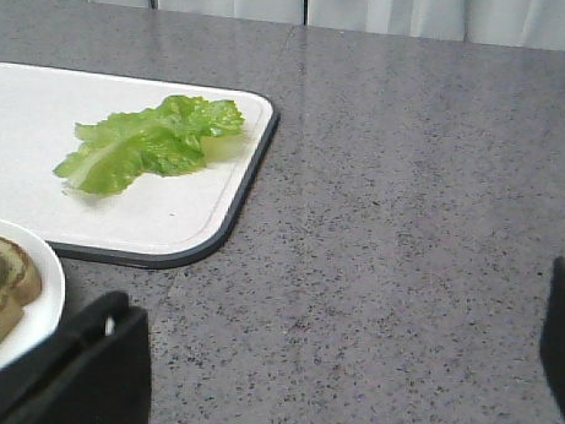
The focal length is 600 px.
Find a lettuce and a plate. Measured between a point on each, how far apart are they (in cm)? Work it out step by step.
Lettuce: pixel (151, 142), depth ≈ 47.8 cm
Plate: pixel (47, 289), depth ≈ 35.0 cm
Offset in the image plane ≈ 9.2 cm
Depth offset = 47.8 - 35.0 = 12.8 cm
Total distance = √(offset in the image plane² + depth offset²) = √(9.2² + 12.8²) = 15.8 cm
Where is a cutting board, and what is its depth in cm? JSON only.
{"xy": [16, 106], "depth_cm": 54.2}
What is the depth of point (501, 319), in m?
0.372
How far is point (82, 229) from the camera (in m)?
0.408
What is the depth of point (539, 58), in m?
0.727
